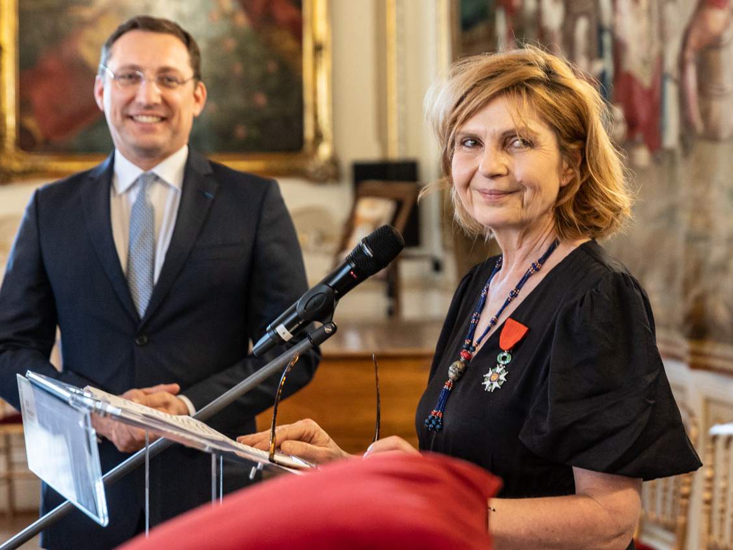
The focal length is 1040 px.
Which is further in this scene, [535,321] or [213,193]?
[213,193]

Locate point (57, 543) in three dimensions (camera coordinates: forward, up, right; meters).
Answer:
(2.22, -0.57, -0.65)

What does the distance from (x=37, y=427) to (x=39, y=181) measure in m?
5.73

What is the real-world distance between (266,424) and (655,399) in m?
2.49

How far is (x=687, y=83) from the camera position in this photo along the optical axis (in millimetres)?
3966

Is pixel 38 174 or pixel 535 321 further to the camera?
pixel 38 174

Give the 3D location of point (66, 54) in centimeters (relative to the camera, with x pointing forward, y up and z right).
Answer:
(678, 142, -193)

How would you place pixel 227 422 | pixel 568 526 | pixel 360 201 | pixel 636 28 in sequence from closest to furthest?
pixel 568 526
pixel 227 422
pixel 636 28
pixel 360 201

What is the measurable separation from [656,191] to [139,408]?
3390mm

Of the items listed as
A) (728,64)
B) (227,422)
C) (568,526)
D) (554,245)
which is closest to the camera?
(568,526)

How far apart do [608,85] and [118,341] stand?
9.83 ft

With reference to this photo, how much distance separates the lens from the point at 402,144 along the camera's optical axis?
7.14 m

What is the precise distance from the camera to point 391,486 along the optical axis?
24.2 inches

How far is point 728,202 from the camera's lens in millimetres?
3716

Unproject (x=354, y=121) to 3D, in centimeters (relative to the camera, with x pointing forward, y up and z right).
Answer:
(716, 106, -8)

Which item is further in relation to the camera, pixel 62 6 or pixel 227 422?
pixel 62 6

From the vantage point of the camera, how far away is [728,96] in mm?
3666

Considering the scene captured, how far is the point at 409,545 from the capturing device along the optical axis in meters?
0.58

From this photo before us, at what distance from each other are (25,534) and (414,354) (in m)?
2.58

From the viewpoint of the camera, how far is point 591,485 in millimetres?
1478

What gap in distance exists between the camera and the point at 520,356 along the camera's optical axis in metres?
1.62

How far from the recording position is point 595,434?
1.45 meters

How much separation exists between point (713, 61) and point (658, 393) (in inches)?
102
